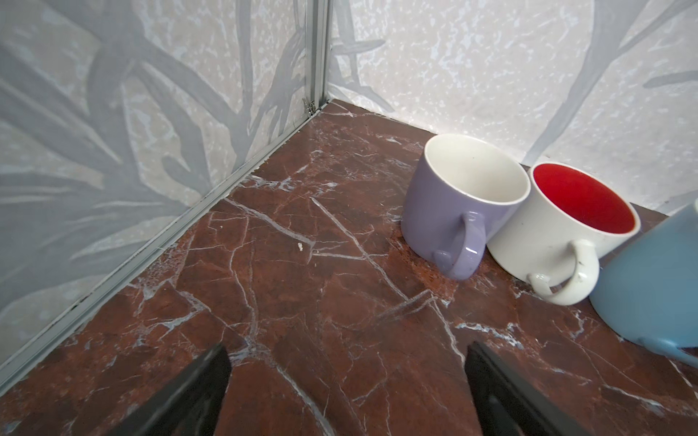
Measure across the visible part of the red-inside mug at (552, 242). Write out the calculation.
Actual size ≈ 10.8 cm
Edge pixels: (524, 280), (599, 180)
Apparent size = √((599 − 524)² + (280 − 180)²) = 125 px
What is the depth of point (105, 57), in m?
0.181
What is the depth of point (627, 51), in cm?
30.1
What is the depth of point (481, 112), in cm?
40.1
